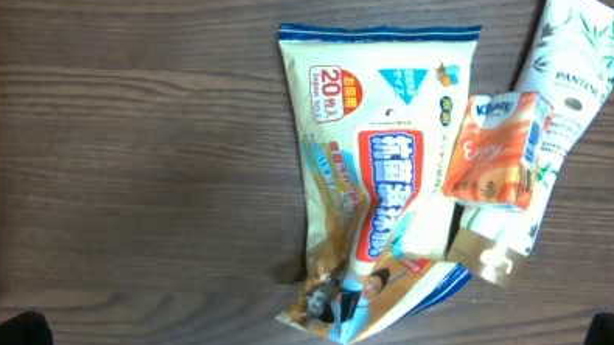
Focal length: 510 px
Could you estimate the x, y, z coordinates of the orange packet relative to the camera? I'd like them in cm, and the axes are x right, y down, z forward. Answer: (11.9, 0.9, 32.9)
where is the snack pouch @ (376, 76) relative to the camera? answer as x, y, z in cm, using x right, y down, z forward. Answer: (4.5, -5.6, 32.8)
position of the white Pantene tube wrt camera, x right, y down, z forward, units cm? Answer: (19.1, -8.5, 34.2)
